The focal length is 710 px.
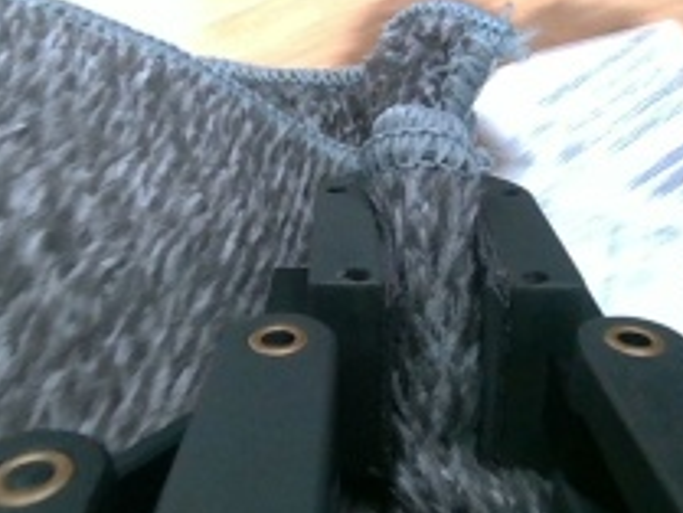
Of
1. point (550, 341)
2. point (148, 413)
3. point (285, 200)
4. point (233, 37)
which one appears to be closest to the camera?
point (550, 341)

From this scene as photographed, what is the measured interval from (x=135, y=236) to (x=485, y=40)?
7.5cm

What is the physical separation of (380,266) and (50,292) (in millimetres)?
63

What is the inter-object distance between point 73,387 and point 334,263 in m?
0.05

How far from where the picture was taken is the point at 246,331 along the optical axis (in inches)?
3.11

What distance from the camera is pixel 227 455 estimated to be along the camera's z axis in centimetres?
6.1

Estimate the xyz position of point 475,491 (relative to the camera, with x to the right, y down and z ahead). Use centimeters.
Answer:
(1.6, 2.8, 8.4)

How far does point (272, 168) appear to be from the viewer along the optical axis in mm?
143

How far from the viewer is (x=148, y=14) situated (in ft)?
1.14

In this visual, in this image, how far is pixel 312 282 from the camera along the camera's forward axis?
3.34 inches

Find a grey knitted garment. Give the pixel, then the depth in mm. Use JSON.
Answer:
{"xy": [8, 279], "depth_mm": 120}

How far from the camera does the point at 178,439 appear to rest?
0.251ft

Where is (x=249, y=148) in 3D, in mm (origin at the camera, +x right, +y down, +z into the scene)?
(-19, -22, 147)

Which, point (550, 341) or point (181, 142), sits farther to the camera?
point (181, 142)

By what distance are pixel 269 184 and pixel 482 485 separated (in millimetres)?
76

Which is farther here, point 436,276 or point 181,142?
point 181,142

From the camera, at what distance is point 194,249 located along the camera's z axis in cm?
13.2

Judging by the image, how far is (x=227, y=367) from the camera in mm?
73

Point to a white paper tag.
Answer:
(645, 181)
